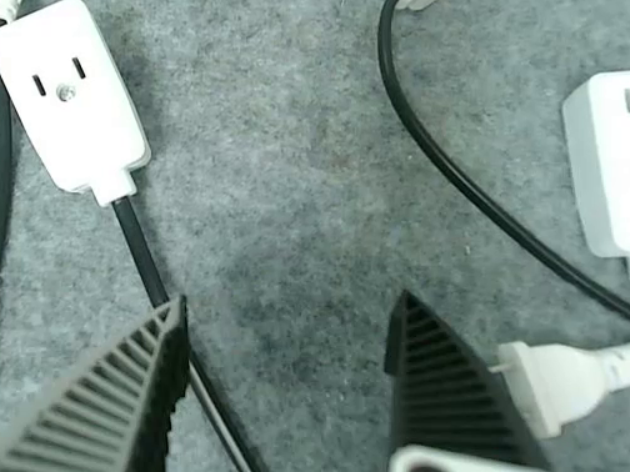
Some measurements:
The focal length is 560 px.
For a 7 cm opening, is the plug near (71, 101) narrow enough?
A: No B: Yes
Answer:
B: Yes
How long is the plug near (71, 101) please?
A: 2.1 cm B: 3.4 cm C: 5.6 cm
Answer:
C: 5.6 cm
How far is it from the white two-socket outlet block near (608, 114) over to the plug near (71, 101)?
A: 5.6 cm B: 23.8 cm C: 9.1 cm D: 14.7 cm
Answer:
D: 14.7 cm
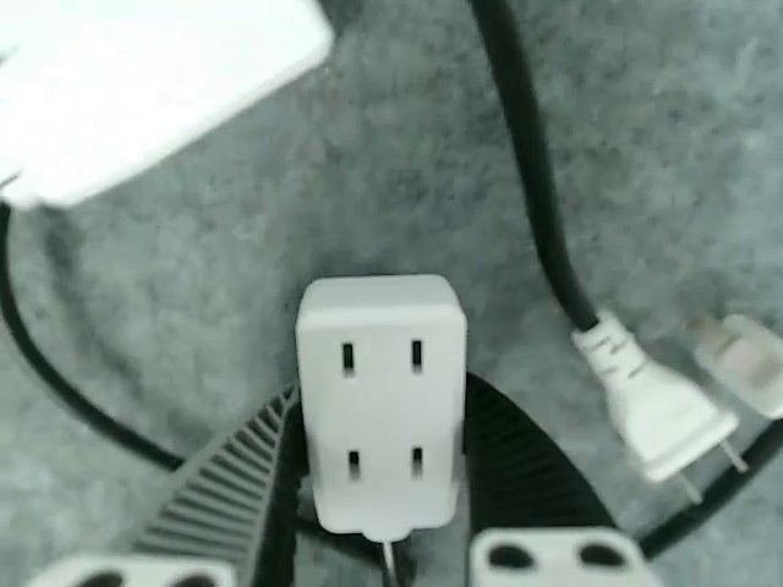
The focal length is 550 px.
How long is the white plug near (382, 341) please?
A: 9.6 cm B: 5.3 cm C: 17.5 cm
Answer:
B: 5.3 cm
